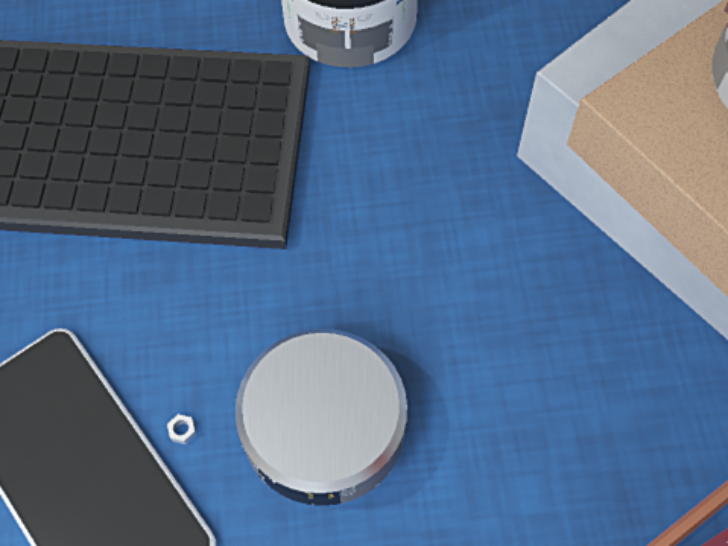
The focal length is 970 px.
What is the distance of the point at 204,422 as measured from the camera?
507 millimetres

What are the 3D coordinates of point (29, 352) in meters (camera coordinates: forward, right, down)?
(0.518, -0.180, 0.043)

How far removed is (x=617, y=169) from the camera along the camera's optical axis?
0.463m

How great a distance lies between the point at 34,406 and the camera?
503 mm

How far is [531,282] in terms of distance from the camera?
0.542 m

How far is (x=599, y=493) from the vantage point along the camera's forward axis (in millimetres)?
489

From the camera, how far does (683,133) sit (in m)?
0.445

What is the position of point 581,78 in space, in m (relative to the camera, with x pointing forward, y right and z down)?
(0.507, 0.112, -0.100)

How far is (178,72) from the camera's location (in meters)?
0.590

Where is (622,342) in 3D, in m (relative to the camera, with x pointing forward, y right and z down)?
(0.525, 0.138, 0.038)

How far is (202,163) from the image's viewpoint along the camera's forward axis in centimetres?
56.0

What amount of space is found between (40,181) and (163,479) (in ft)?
0.630

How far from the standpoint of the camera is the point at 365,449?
0.464 metres
